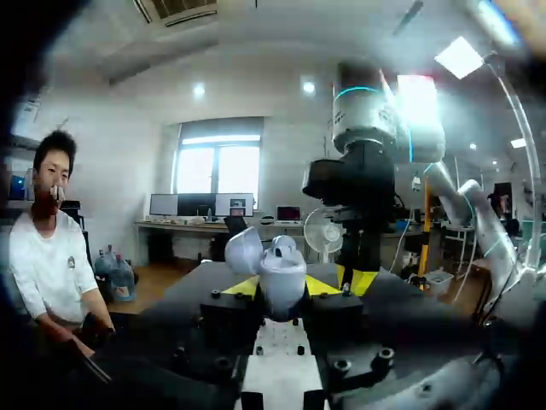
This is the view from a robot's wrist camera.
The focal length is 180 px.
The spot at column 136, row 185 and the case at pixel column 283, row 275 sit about 2.93m from each other.
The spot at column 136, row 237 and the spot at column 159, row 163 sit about 1.37m from each other.
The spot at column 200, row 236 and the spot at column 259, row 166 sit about 1.48m from each other.
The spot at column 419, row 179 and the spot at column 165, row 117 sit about 3.45m from each other.
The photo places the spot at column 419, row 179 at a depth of 0.77m.
